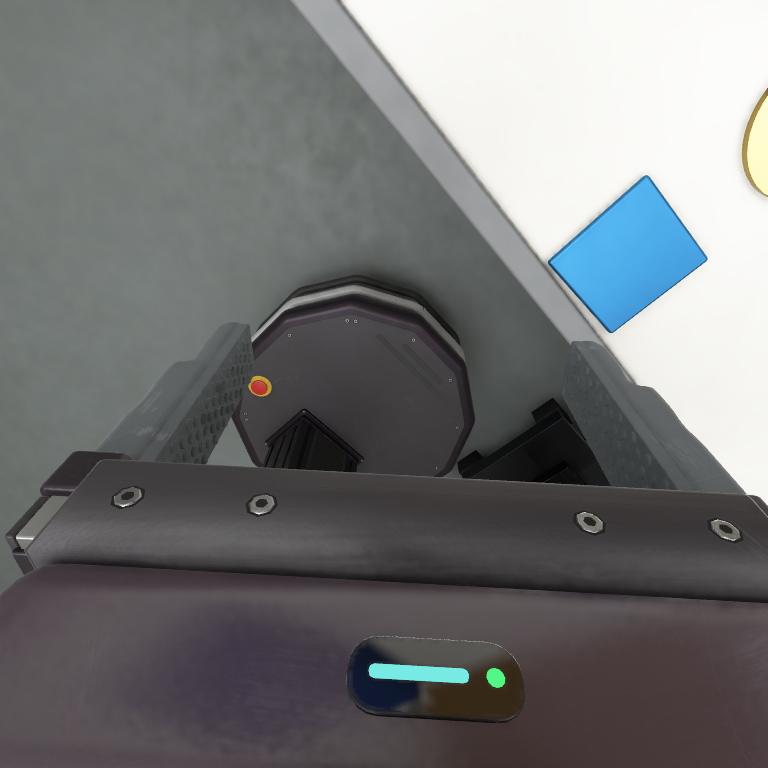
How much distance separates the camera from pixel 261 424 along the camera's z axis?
3.224 feet

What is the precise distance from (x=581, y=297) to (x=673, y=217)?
0.056 meters

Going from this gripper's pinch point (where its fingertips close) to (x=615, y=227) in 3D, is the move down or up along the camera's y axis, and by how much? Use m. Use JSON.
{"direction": "up", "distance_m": 0.070}

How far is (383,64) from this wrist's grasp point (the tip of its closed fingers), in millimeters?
138

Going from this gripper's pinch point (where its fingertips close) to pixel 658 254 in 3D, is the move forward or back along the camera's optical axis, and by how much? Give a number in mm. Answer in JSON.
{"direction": "forward", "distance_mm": 77}

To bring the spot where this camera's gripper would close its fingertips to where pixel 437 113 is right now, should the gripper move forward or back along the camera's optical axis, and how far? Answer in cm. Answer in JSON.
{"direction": "forward", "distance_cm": 5.2}

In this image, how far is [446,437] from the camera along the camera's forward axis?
988 millimetres

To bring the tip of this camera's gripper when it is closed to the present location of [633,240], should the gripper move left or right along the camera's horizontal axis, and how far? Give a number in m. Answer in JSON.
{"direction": "right", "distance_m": 0.120}

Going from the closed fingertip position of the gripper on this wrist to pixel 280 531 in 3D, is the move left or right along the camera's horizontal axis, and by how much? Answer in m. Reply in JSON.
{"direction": "left", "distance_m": 0.024}

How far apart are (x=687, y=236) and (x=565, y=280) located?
0.204ft

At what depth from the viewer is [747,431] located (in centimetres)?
29.8

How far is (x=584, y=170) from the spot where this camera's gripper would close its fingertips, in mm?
145

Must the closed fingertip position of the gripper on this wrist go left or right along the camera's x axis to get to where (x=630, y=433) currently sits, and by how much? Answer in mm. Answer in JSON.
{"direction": "right", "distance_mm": 53}

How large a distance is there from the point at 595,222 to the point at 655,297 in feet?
0.186

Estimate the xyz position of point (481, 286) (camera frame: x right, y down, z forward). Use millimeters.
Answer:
(231, -231, 1091)

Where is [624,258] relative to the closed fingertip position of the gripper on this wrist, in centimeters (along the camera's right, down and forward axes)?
(11.8, -5.6, 7.9)

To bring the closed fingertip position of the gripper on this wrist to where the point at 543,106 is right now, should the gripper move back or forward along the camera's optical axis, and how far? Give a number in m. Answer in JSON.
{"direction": "forward", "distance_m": 0.050}

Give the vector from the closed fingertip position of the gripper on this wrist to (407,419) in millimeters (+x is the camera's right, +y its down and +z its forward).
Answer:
(41, 84, 805)

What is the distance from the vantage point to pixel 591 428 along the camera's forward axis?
0.456 ft

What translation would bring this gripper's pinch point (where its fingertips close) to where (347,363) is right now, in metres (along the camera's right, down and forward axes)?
(-0.081, -0.031, 0.744)
